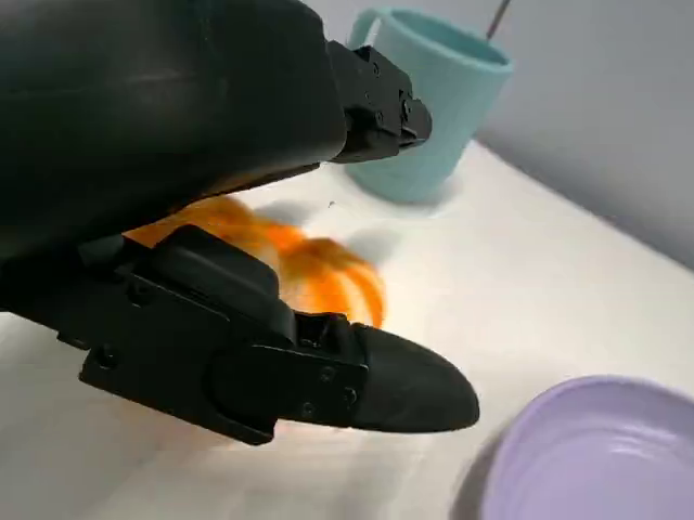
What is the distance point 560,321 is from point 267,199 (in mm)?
186

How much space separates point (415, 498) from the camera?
149mm

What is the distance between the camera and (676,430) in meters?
0.180

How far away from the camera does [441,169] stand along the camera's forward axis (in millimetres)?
268

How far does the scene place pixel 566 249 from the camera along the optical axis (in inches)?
12.39

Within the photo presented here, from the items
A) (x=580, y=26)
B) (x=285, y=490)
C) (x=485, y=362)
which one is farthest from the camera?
(x=580, y=26)

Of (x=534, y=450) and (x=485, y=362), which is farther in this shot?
(x=485, y=362)

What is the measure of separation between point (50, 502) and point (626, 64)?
409mm

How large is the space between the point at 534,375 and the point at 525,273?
0.277ft

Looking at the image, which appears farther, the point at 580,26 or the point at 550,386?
the point at 580,26

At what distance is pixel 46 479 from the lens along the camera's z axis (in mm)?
123

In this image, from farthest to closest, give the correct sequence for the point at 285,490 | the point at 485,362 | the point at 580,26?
the point at 580,26, the point at 485,362, the point at 285,490

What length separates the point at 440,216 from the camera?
29.7 cm

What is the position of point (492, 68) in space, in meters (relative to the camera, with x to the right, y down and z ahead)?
(0.071, -0.099, 0.216)

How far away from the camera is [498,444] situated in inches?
6.87

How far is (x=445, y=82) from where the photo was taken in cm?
21.8

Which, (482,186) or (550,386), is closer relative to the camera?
(550,386)

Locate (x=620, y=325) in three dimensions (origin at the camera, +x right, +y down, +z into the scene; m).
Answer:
(0.167, 0.040, 0.264)

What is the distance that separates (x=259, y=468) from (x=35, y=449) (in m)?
0.068

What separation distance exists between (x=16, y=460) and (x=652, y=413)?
233mm

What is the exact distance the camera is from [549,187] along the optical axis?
38.7 cm

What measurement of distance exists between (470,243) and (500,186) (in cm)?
10.4

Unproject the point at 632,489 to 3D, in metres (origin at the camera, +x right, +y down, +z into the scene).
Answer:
(0.111, 0.091, 0.168)
